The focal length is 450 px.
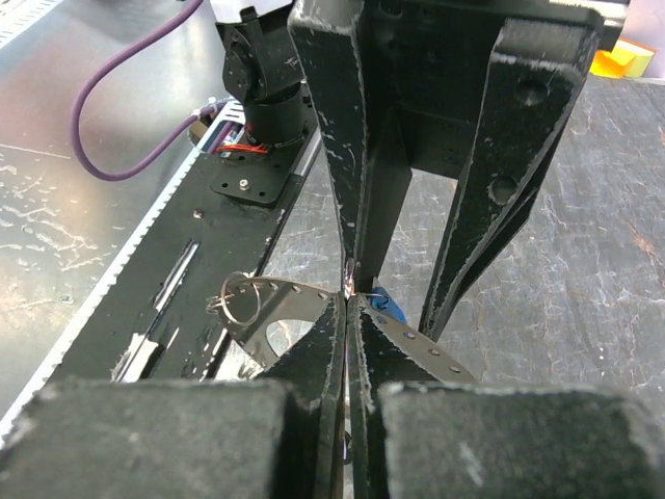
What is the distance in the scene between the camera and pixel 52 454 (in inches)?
1.24

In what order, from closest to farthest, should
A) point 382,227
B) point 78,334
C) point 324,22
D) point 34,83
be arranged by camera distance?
point 324,22, point 382,227, point 78,334, point 34,83

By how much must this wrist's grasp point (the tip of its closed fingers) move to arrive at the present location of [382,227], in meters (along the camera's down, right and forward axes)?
(-0.026, 0.015, 0.026)

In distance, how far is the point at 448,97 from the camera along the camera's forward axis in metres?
0.137

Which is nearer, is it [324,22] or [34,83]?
[324,22]

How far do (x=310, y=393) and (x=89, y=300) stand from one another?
377 mm

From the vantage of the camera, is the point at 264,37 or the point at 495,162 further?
the point at 264,37

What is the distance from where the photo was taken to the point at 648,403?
326 mm

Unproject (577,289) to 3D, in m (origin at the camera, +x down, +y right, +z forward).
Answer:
(0.035, 0.215, 0.383)

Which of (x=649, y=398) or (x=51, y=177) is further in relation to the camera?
(x=51, y=177)

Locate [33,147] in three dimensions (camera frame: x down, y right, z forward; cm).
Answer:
(-11.2, -32.6, 50.3)

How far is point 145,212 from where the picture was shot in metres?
0.447

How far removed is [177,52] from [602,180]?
1.785ft

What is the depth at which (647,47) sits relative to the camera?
568 millimetres

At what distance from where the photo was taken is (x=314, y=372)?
83 millimetres

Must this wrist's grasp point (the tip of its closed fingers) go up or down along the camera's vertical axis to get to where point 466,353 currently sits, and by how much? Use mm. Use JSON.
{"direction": "down", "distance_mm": 66}

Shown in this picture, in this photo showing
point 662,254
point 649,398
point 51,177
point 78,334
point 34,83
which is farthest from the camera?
point 34,83

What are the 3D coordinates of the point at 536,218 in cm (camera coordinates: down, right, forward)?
(-3.0, 19.9, 42.9)

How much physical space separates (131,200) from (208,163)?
3.31 inches

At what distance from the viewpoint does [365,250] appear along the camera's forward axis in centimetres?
16.5

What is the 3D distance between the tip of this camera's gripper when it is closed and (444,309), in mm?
37

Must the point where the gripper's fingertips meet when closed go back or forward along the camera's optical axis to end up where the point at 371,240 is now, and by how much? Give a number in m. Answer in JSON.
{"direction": "forward", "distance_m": 0.019}

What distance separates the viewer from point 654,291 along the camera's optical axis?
1.243ft

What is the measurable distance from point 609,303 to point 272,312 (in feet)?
1.058

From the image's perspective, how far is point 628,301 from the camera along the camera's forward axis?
1.226 ft

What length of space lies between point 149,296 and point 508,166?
0.342m

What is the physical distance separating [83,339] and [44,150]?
0.249 m
